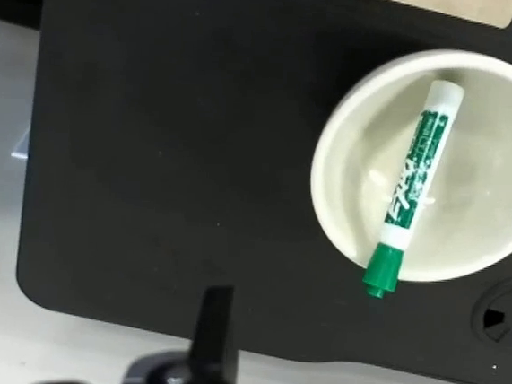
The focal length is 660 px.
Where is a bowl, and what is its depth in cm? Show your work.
Location: (504, 172)
Edge pixels: (402, 279), (477, 53)
Apparent size = sqrt((477 - 402)^2 + (279 - 53)^2) = 238 px
Real size ≈ 12.6 cm
Depth = focal length * real size / apparent size = 660 * 12.6 / 238 = 34.9 cm
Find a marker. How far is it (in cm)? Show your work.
Location: (413, 181)
Edge pixels: (374, 296), (449, 82)
Apparent size = sqrt((449 - 374)^2 + (296 - 82)^2) = 227 px
Real size ≈ 11.7 cm
Depth = focal length * real size / apparent size = 660 * 11.7 / 227 = 34.0 cm
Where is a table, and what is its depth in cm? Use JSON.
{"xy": [158, 208], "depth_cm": 40.9}
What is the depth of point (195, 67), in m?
0.360
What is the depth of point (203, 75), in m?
0.363
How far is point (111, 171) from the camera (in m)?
0.394
